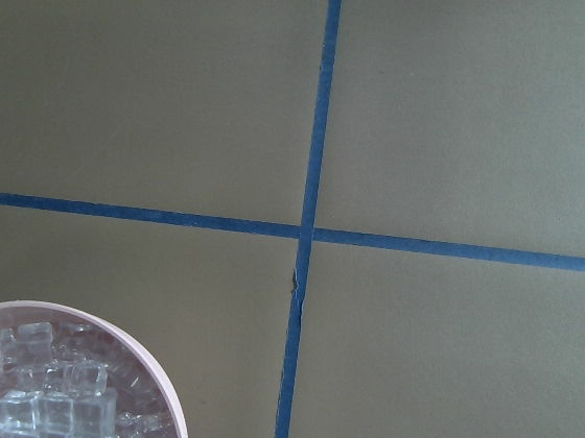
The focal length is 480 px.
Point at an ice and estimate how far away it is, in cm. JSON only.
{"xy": [17, 411], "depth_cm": 32.4}
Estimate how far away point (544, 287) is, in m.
0.358
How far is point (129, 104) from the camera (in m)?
0.397
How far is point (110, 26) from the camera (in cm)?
40.3
